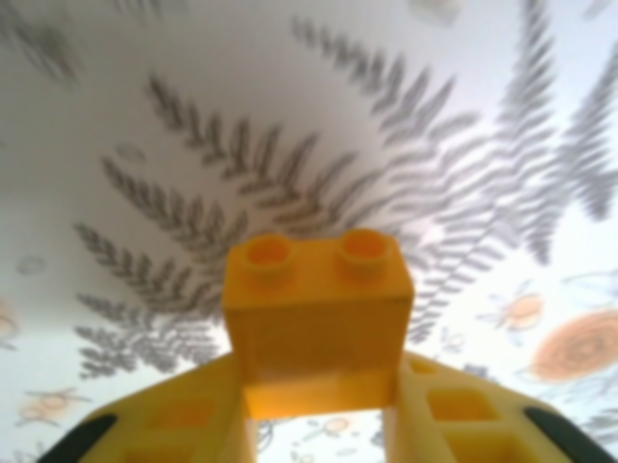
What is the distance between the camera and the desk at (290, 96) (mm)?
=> 75
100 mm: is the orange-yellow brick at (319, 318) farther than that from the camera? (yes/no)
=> no
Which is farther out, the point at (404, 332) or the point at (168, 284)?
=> point at (168, 284)
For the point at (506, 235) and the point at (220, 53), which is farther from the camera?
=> point at (506, 235)
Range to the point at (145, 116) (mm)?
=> 73
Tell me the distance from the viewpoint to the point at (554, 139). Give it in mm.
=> 89
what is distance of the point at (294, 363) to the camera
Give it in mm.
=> 71
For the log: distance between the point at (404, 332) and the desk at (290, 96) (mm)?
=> 50
